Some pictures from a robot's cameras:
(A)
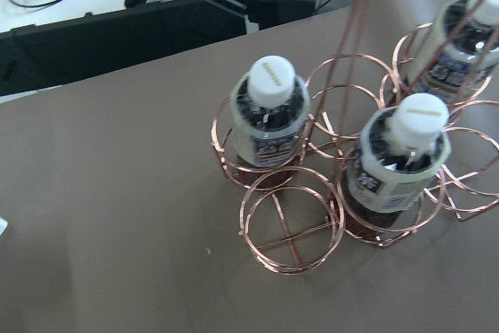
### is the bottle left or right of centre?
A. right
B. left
A

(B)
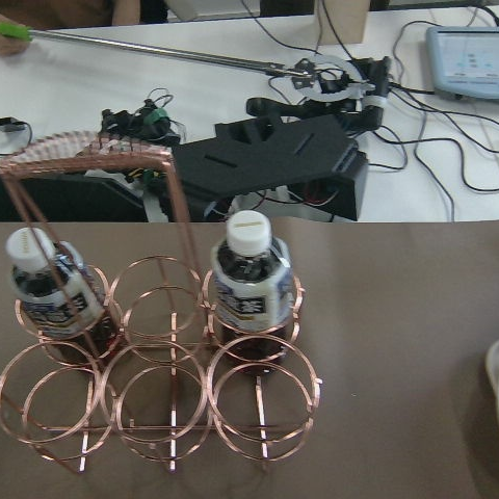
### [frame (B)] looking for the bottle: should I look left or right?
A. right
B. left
B

